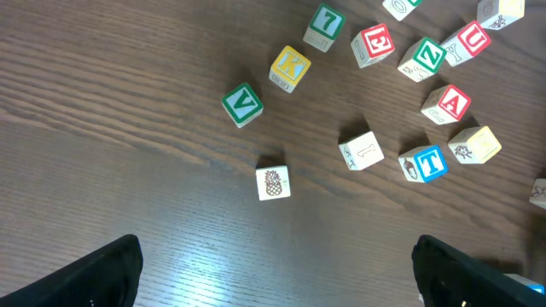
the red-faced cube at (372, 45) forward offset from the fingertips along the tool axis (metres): 0.229
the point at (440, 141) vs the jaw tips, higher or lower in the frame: higher
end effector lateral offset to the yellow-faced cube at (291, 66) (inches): 0.6 to the right
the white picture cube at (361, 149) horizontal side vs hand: right
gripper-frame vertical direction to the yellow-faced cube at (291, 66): up
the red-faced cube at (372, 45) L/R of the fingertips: right
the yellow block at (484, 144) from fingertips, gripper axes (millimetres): 220 to the right, 46 down, 193 forward
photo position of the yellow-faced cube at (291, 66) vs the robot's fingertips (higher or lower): higher
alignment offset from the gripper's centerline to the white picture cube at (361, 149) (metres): 0.086 to the right, 0.045 down
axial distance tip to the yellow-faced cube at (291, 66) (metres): 0.209
